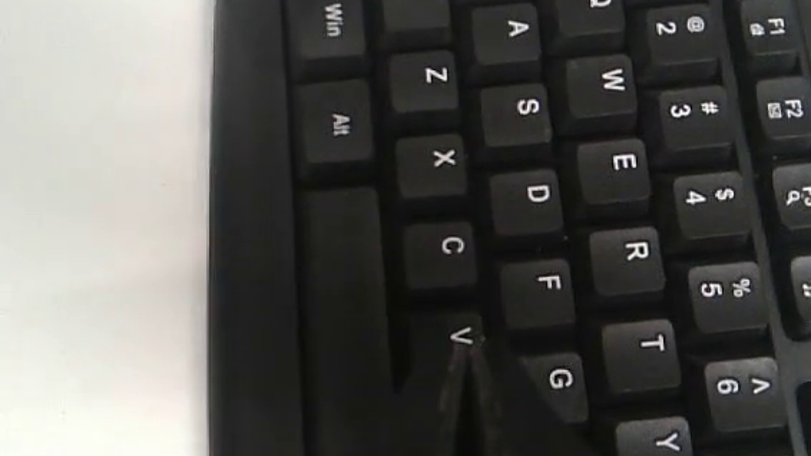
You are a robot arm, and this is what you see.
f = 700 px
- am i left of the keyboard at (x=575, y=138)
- yes
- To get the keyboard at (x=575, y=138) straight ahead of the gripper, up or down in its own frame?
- up
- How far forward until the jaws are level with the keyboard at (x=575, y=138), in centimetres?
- 4.7 cm
